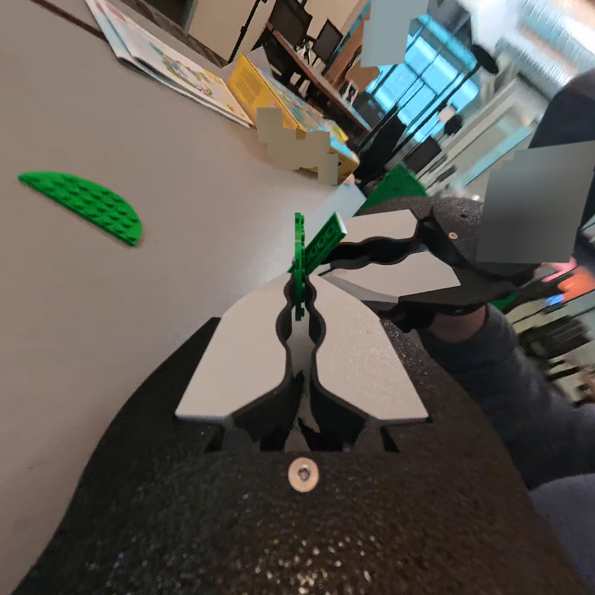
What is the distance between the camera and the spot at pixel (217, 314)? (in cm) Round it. 18 cm
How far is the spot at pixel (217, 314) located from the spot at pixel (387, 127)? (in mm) 2393 mm
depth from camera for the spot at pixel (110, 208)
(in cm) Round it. 17 cm
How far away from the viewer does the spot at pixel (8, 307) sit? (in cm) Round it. 11 cm
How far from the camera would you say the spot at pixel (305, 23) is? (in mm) 2601 mm
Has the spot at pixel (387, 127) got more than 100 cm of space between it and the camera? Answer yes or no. yes
